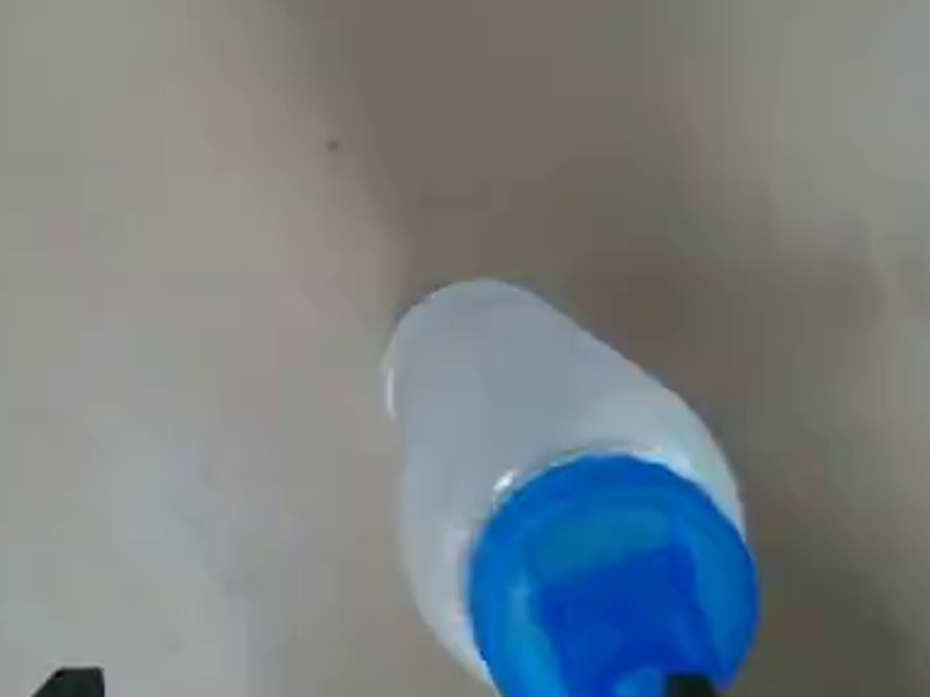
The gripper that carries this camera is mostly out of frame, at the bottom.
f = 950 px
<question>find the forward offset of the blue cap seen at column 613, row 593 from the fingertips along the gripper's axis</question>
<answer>2.2 cm</answer>
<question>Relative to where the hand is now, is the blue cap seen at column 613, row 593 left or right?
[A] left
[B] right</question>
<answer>[B]</answer>
